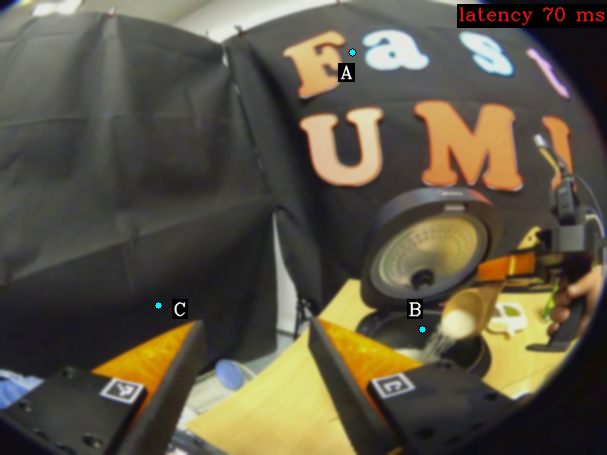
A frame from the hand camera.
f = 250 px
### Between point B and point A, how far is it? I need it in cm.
102.0 cm

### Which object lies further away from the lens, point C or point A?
point A

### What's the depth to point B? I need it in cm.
43.3 cm

